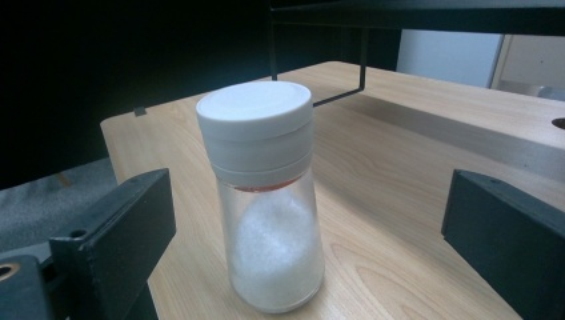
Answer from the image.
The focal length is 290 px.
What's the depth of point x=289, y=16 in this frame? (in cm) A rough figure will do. 37
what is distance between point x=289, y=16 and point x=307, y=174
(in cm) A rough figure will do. 29
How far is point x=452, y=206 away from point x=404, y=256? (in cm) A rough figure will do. 14
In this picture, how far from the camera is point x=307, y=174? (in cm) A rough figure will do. 15
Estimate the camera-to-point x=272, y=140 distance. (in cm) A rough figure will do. 13
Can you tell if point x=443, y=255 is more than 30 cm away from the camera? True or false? false
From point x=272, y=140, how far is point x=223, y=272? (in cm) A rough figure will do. 14
